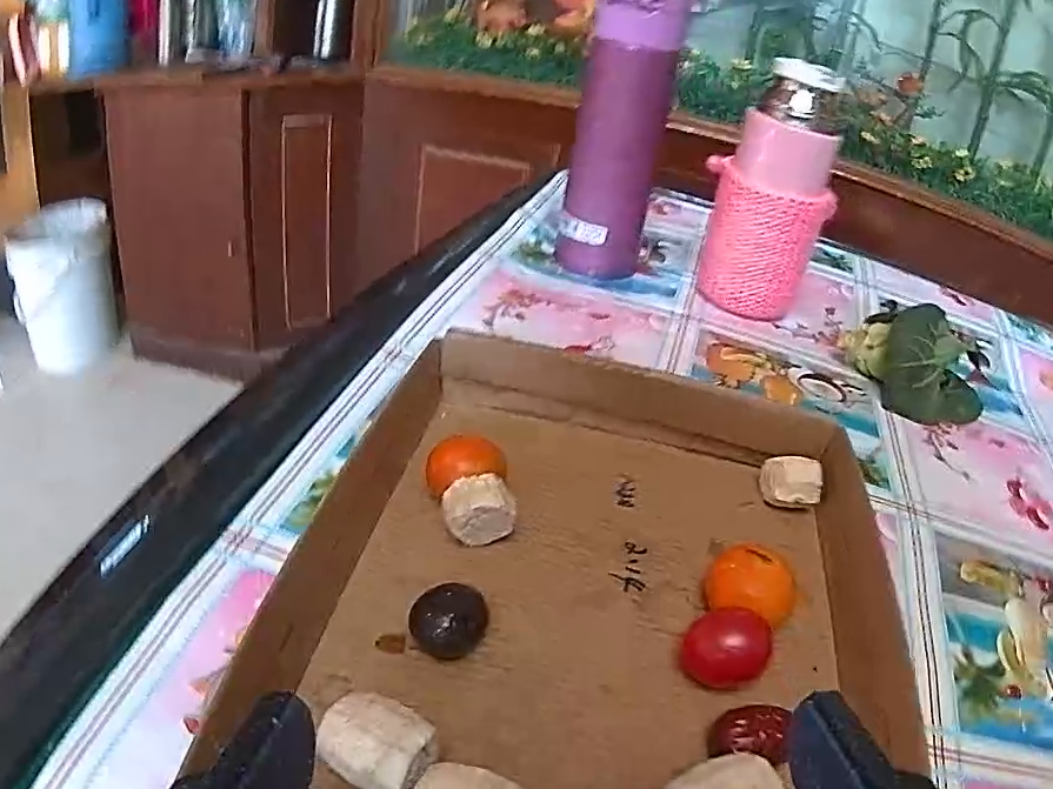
Q1. Scanning the image from right to left, is the red fruit at (730, 642) passed before the dark round fruit at (448, 621)?
A) yes
B) no
A1. A

Q2. If the image were flipped left-to-right, on which side of the dark round fruit at (448, 621) would the red fruit at (730, 642) be, left or right?
A) left
B) right
A2. A

